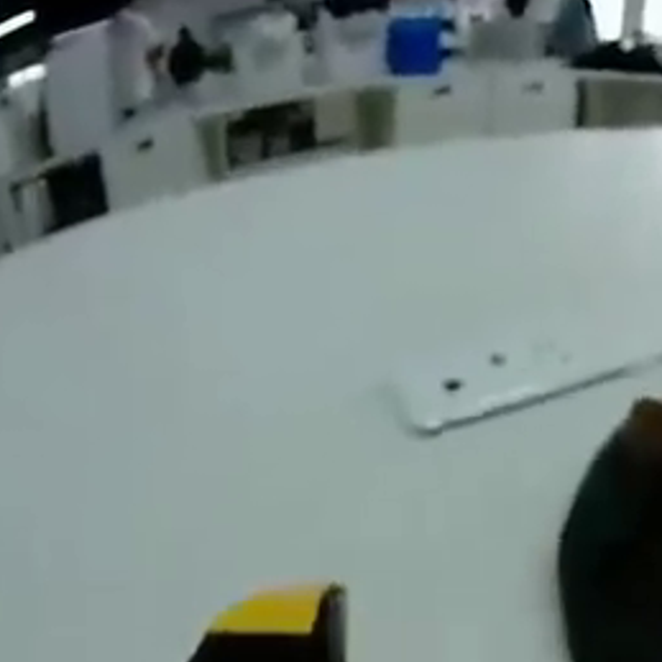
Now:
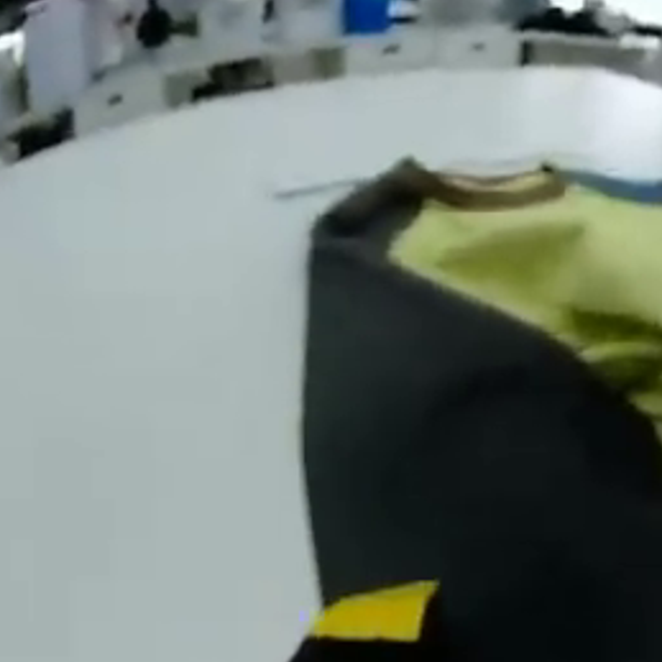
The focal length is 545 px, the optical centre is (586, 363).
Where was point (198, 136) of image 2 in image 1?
[247, 241]
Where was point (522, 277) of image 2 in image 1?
out of view
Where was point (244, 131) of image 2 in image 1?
[310, 239]
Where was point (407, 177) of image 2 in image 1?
[654, 437]
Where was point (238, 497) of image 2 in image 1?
out of view
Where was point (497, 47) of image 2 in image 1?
[554, 87]
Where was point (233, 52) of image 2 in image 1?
[273, 93]
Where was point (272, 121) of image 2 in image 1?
[346, 222]
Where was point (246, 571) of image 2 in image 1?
out of view
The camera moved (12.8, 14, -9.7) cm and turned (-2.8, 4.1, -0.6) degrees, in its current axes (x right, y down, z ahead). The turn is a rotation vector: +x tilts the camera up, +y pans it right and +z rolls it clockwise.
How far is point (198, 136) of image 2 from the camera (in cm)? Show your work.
Same point in image 1: (247, 241)
Lens distortion: too large to triangulate
Depth by eye ≈ 49.9 cm
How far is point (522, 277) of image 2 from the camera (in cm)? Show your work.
Same point in image 1: out of view, so can't triangulate
Depth by eye ≈ 25.0 cm
